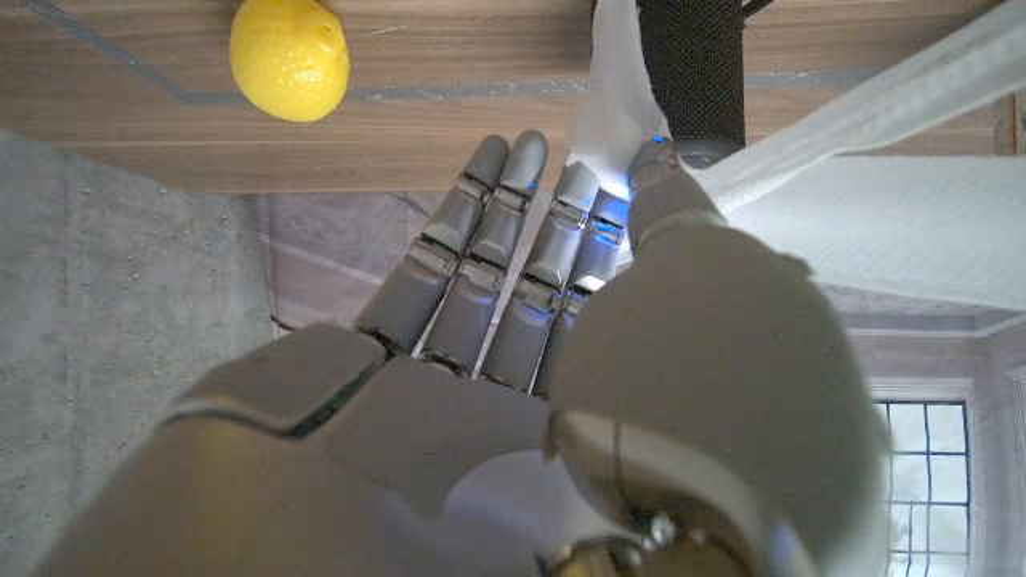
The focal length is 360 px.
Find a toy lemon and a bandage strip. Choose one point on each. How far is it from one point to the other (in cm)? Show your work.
Toy lemon: pixel (289, 56), depth ≈ 18.6 cm
Bandage strip: pixel (618, 80), depth ≈ 11.9 cm
Difference across the image ≈ 16.1 cm
Depth difference = 18.6 - 11.9 = 6.7 cm
Distance = √(difference across the image² + depth difference²) = √(16.1² + 6.7²) = 17.4 cm
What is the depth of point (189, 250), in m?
0.529
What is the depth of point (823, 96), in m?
0.309
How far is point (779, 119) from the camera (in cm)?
34.7
